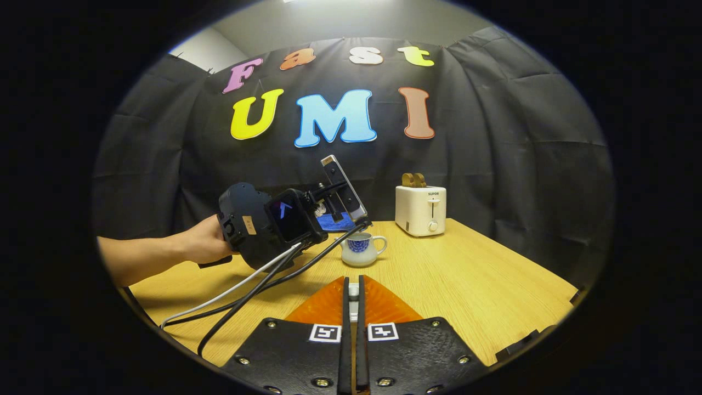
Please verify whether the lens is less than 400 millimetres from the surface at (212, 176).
No
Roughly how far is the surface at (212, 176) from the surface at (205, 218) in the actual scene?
Straight line: 268 millimetres.
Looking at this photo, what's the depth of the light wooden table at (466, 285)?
216 millimetres from the camera.
